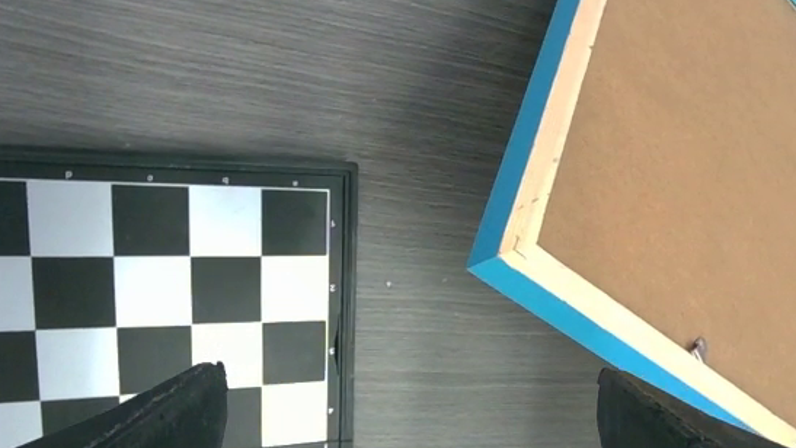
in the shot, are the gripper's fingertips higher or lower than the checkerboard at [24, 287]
lower

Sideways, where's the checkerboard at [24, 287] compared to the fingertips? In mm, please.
left 186 millimetres

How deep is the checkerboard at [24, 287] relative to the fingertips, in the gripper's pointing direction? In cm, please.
approx. 11.2 centimetres

